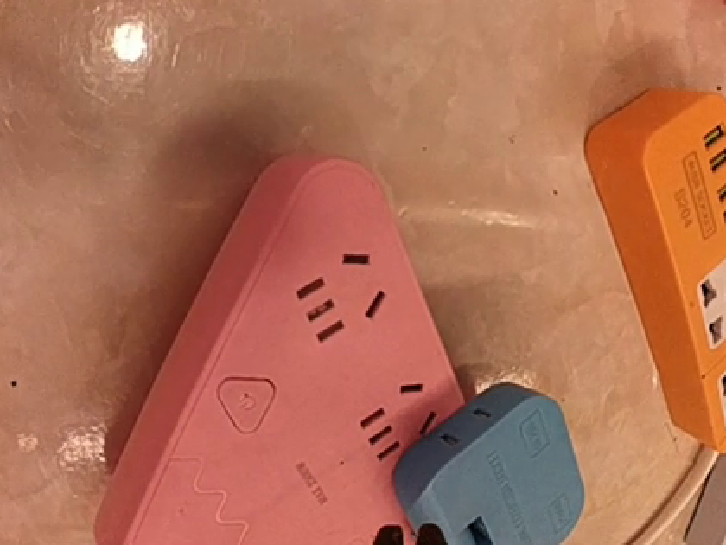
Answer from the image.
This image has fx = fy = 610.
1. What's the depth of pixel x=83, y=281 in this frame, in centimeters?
17 centimeters
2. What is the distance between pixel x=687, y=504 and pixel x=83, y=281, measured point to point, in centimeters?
31 centimeters
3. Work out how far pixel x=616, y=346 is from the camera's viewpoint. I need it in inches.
9 inches
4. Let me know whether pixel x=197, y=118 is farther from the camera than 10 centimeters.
yes
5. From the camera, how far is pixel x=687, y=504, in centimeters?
28 centimeters
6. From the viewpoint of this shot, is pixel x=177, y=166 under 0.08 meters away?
no
